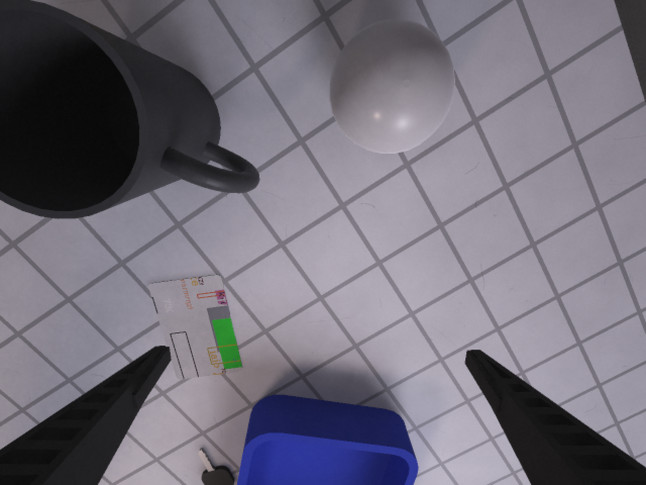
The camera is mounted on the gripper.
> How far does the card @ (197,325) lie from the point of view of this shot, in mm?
268
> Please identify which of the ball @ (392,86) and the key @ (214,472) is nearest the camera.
ball
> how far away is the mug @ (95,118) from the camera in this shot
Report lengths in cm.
20.3
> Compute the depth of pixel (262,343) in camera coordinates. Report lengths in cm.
27.6
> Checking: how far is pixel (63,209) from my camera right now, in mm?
132
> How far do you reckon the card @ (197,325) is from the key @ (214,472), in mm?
147
